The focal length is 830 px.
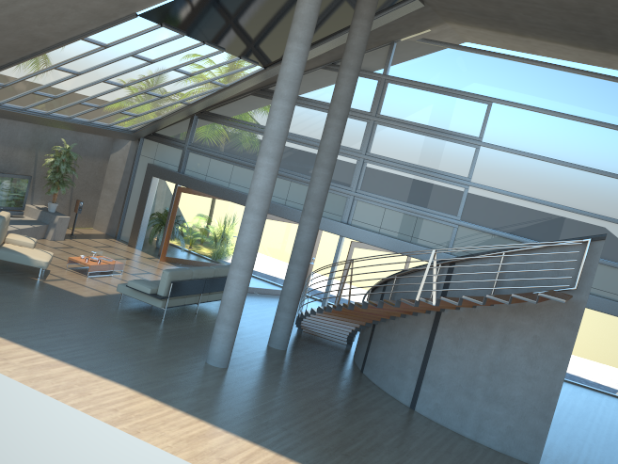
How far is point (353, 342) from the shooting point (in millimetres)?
17855

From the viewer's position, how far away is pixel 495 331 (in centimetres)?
1315

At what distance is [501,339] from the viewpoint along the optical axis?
42.9 ft

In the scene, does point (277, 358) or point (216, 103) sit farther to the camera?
point (216, 103)

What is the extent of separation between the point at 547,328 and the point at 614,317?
2458 cm

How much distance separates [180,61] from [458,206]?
6758mm

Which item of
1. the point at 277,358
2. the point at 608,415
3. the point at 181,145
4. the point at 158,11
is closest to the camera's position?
the point at 158,11

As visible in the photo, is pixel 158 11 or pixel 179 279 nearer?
pixel 158 11

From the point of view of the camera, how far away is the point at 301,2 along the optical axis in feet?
42.2

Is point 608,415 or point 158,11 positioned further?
point 608,415

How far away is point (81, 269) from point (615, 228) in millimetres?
11272

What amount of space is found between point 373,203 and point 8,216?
7929 mm

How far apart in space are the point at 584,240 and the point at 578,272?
0.50m

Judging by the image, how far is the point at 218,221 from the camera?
862 inches

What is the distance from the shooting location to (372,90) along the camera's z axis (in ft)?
62.6

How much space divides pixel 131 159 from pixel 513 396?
13.3 metres

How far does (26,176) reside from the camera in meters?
19.7

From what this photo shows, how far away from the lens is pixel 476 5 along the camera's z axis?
51.7 ft

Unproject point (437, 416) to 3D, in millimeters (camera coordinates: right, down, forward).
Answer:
(2068, 2967, 13654)

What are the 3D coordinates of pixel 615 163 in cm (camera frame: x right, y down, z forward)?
(632, -142, 1753)

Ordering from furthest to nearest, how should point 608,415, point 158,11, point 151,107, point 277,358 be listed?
1. point 151,107
2. point 608,415
3. point 277,358
4. point 158,11

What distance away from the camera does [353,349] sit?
17.2 metres

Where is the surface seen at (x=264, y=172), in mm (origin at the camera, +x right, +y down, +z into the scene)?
(-699, -935, 13104)
